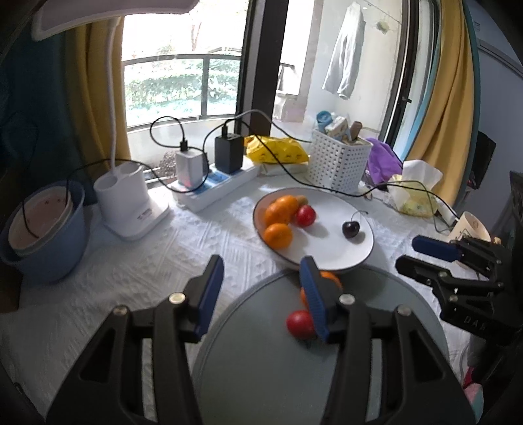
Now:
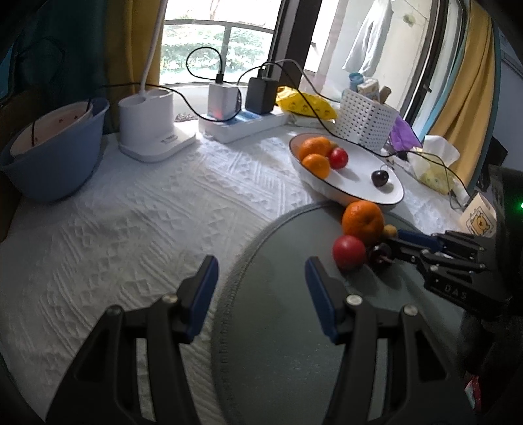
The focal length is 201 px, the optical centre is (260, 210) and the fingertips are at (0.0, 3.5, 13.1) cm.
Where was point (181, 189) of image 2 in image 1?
[157, 270]
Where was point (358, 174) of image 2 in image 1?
[328, 226]
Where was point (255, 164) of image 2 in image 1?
[223, 235]
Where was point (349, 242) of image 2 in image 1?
[301, 316]
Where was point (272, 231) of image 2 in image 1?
[235, 309]
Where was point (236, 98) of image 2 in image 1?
[201, 165]
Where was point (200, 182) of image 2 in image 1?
[174, 262]
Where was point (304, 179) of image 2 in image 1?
[268, 249]
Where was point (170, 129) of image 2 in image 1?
[146, 202]
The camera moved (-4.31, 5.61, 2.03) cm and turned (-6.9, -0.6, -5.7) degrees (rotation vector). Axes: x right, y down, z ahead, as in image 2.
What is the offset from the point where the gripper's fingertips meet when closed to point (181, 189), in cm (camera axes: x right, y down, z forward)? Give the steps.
In image 1: (157, 270)
Lens distortion: too large to triangulate
Estimated depth ≈ 19.8 cm
Right of the camera ≈ -8.2 cm
Down from the camera ≈ -2.2 cm
From the fingertips = (right, down, depth) - fingertips = (-8.2, -2.2, 19.8) - (0.0, 3.5, 13.1) = (-8.2, -5.7, 6.7) cm
If I closed now, would that point be between the fingertips? no
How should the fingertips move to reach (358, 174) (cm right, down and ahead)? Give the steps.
In image 1: (328, 226)
Lens distortion: too large to triangulate
Estimated depth ≈ 27.9 cm
Right of the camera ≈ 15.2 cm
Down from the camera ≈ -5.7 cm
From the fingertips = (right, down, depth) - fingertips = (15.2, -5.7, 27.9) - (0.0, 3.5, 13.1) = (15.2, -9.2, 14.8) cm
If I closed now, would that point be between the fingertips? no
